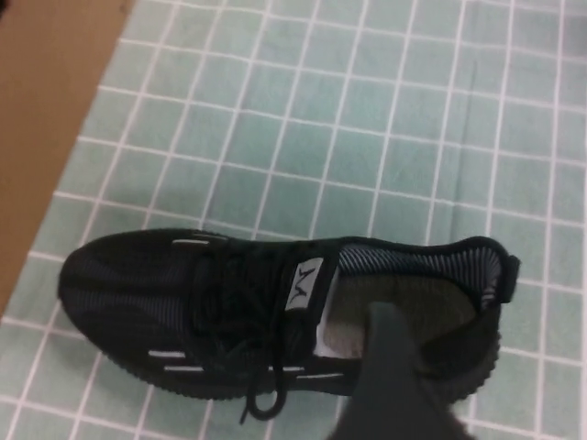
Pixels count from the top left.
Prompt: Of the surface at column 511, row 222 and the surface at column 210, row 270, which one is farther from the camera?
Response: the surface at column 511, row 222

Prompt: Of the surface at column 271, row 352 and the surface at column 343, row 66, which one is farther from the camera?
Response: the surface at column 343, row 66

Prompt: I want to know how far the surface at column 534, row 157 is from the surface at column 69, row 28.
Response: 33.7 cm

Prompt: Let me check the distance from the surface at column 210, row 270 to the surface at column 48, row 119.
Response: 18.4 cm

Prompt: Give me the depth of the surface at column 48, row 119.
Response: 38.9 cm

